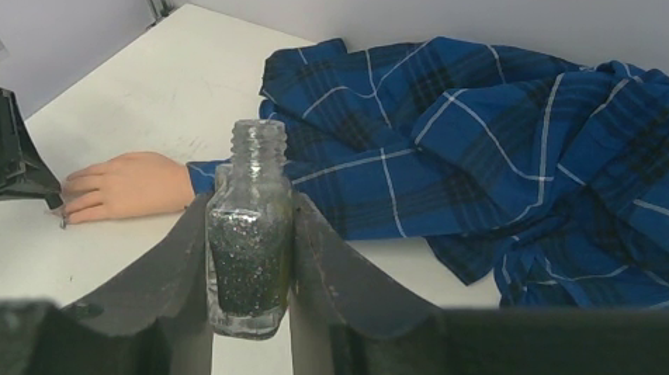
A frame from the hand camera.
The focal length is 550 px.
(1) How long is the uncapped glittery bottle near [249, 180], as best you can tell?
Solution: 4.7 centimeters.
(2) Give your best guess for how wide the uncapped glittery bottle near [249, 180] is.
Solution: 1.8 centimeters.
(3) Say the depth of the uncapped glittery bottle near [249, 180].
Solution: 11.5 centimeters.
